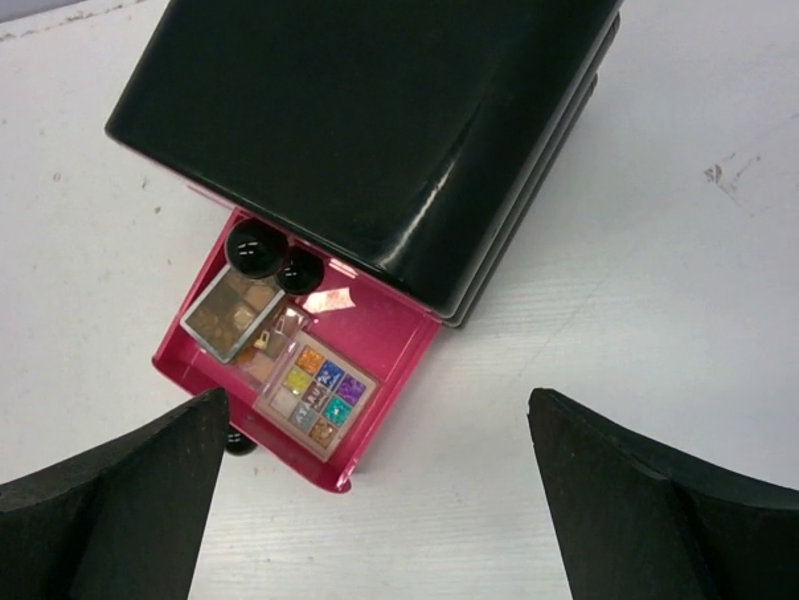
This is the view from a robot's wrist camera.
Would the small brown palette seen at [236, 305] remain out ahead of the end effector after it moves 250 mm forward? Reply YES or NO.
NO

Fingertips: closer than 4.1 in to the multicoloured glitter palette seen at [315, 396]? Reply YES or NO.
NO

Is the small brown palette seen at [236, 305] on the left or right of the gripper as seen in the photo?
left

